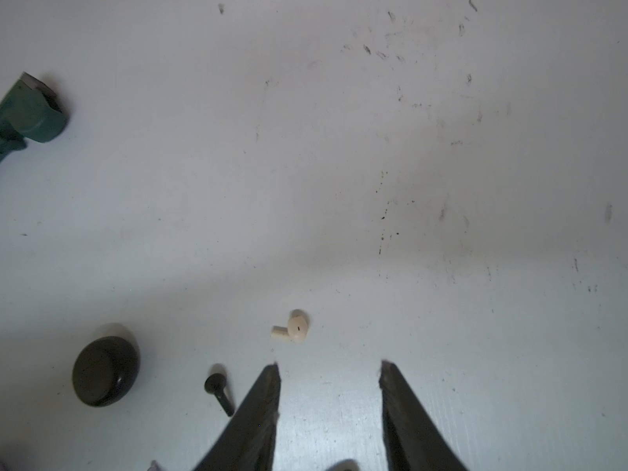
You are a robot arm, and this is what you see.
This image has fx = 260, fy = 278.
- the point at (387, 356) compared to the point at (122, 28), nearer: The point at (387, 356)
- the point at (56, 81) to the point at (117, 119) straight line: 3.7 in
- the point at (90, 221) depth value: 10.4 in
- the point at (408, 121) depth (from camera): 8.6 in
